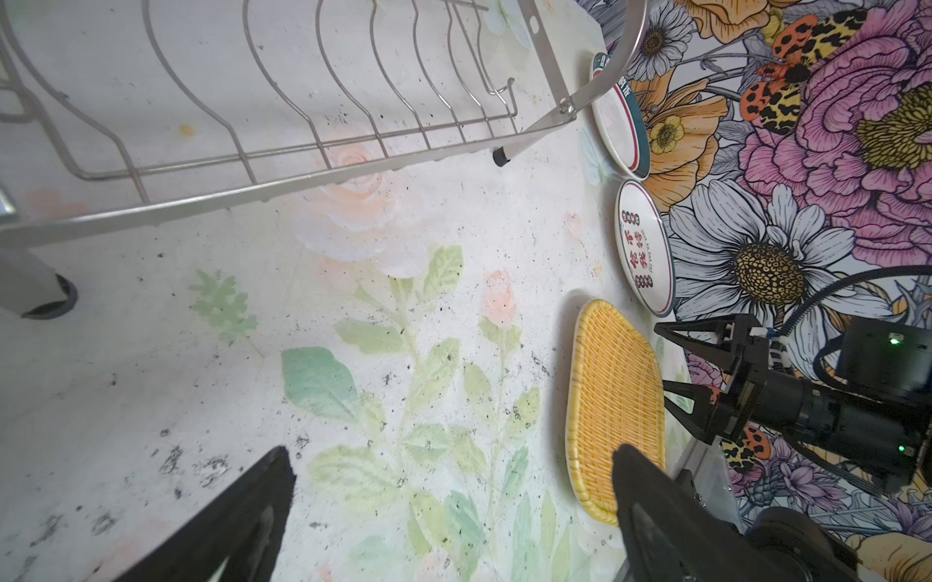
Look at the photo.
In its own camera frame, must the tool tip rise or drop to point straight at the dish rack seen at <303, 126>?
up
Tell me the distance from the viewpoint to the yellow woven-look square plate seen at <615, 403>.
about 34.5 cm
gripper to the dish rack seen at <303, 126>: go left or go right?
left
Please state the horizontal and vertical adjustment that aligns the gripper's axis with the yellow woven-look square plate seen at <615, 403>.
right 16.8 cm, then down 17.5 cm
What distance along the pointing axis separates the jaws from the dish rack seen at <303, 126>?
about 15.6 cm
